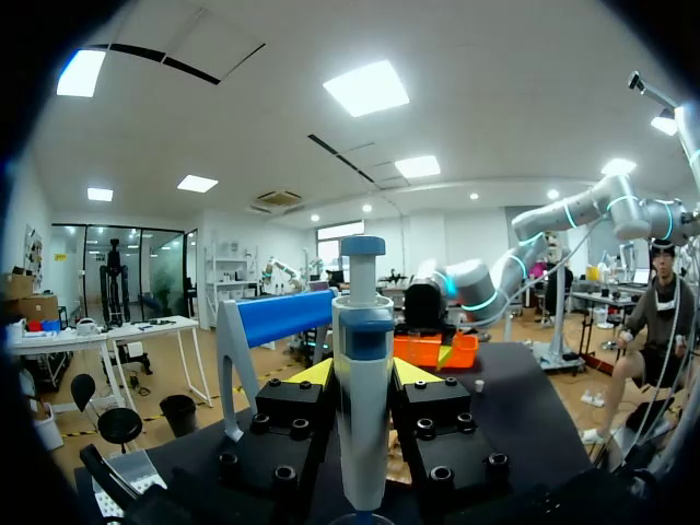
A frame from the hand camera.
I'd like the distance from the camera to point (398,120). Give it in metres.
Answer:
about 2.07 metres
So how far away from us is point (369,170) in this picture in metres?
Answer:
about 3.34 metres
I'm wondering how far point (228,153) is from point (420,107). Give it in metres.
Answer:
about 2.33 metres
Report the depth value at point (291,235). Give it in metres.
Answer:
about 6.16 metres
Along the viewing direction, how far away is point (228,153) in metres?
Answer:
about 2.30 metres
